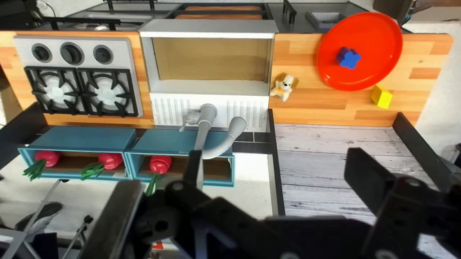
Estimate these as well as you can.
If a vertical line swept across the image from right to left, which would it hit last: the block at (348, 58) or the grey faucet? Answer: The grey faucet.
Which direction of camera yaw, right or left, would take the block at (348, 58) farther from the middle of the image? Answer: Left.
If your backpack had only a little room left, which would be harder to squeeze in: the plate at (383, 39) or the block at (348, 58)? Answer: The plate.
